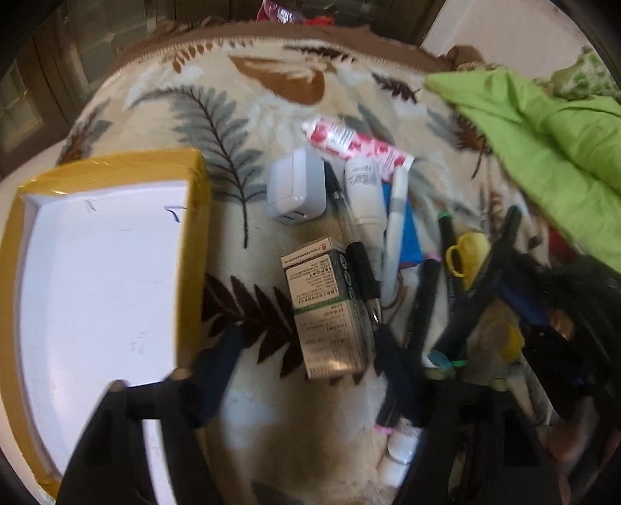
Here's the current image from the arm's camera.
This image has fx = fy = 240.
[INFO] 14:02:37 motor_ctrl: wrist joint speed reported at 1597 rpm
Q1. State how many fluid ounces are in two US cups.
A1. Two US cups contain 16 US fluid ounces.

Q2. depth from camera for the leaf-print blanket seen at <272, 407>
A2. Approximately 0.134m.

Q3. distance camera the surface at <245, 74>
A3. Approximately 0.197m.

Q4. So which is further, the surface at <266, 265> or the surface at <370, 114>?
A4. The surface at <370, 114>.

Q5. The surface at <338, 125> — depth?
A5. Approximately 0.183m.

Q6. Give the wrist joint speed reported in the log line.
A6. 1597 rpm

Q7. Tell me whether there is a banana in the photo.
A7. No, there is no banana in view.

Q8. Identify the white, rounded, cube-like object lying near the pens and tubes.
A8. It looks like a white plug-in charger adapter.

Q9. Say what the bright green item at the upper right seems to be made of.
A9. It seems to be made of fabric.

